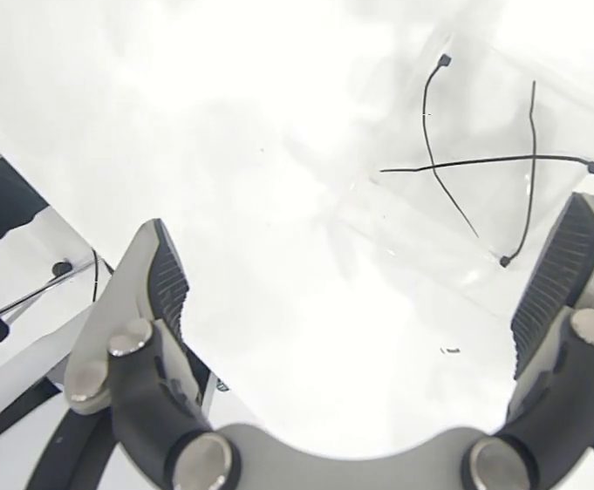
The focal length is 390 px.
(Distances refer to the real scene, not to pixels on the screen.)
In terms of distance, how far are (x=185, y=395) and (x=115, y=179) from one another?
23.3cm

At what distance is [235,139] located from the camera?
0.22 meters

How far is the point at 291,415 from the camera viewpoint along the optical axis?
0.34 metres

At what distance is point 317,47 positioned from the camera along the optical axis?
0.562 ft

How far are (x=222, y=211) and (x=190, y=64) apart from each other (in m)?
0.09

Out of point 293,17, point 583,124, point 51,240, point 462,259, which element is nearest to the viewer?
point 583,124

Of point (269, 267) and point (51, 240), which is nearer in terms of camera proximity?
point (269, 267)

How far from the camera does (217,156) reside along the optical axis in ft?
0.76

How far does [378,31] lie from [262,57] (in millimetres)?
60

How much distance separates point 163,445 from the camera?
72 mm

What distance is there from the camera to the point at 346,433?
1.055 ft

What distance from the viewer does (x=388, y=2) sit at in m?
0.15

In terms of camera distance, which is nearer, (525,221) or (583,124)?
(583,124)

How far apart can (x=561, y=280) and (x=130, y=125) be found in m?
0.25

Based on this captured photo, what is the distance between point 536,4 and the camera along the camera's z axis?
0.13m

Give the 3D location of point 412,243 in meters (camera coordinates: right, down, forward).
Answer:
(0.063, -0.002, 0.205)

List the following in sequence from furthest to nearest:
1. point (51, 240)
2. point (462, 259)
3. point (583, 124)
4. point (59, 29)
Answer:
point (51, 240) → point (59, 29) → point (462, 259) → point (583, 124)

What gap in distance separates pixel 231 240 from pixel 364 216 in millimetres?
95

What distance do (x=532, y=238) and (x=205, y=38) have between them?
0.630ft

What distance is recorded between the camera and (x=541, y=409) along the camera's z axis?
0.07 m

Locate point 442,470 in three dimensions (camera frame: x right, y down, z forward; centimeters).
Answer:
(2.3, 3.4, 6.1)

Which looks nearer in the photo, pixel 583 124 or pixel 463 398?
pixel 583 124

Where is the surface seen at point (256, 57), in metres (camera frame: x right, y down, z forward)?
(-0.020, -0.094, 0.187)
